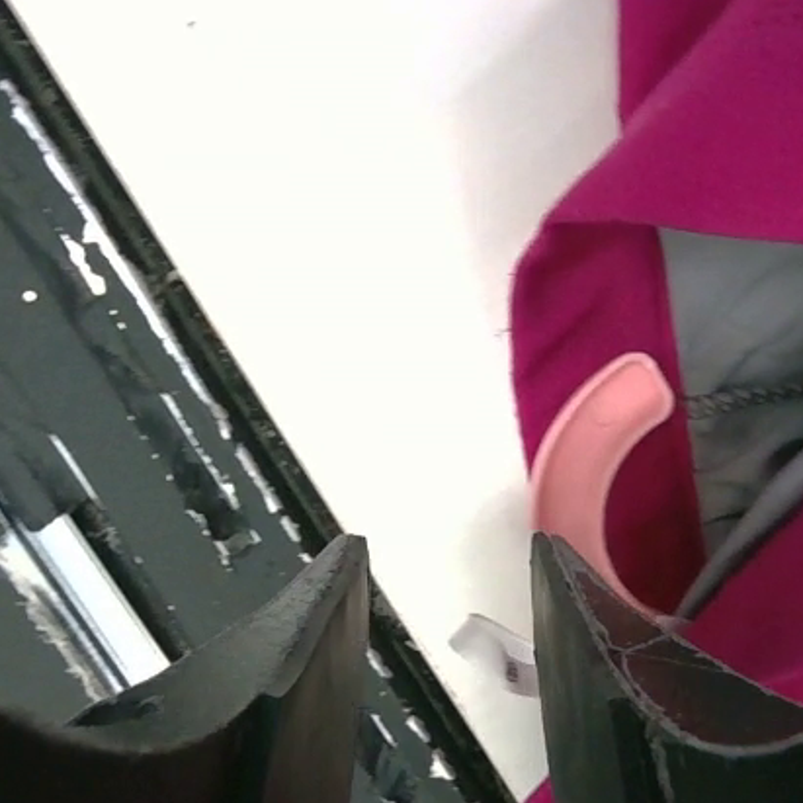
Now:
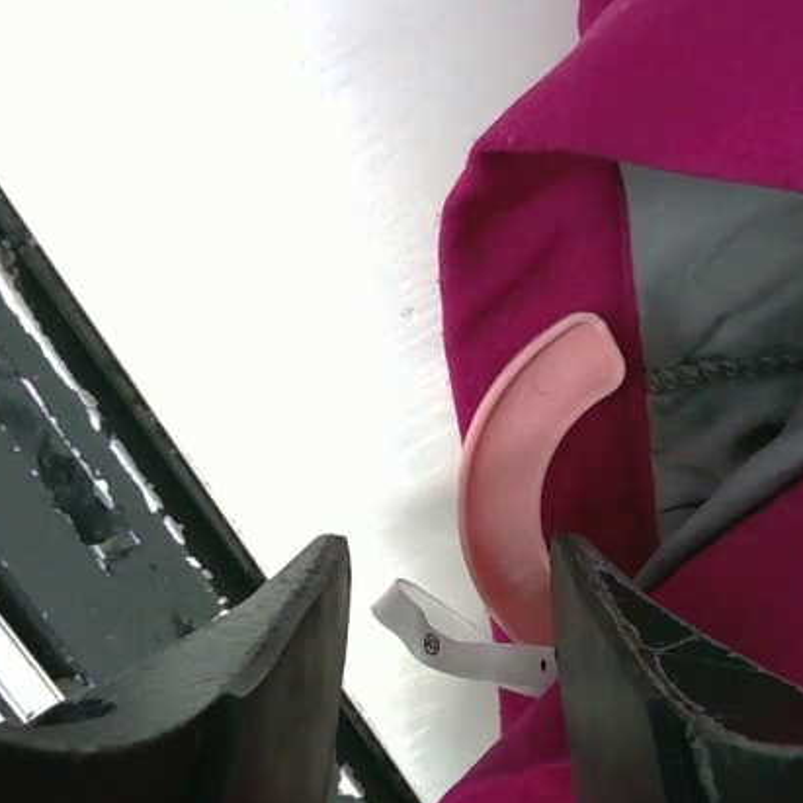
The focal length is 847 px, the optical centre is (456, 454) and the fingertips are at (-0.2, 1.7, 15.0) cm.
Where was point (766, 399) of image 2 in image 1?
[793, 419]
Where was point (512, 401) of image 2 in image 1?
[575, 431]
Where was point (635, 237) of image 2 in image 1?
[673, 288]
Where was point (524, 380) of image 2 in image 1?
[584, 412]
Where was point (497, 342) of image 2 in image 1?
[558, 381]
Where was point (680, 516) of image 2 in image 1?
[726, 525]
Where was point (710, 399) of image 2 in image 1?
[744, 422]
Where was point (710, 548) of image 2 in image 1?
[753, 549]
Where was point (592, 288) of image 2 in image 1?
[639, 331]
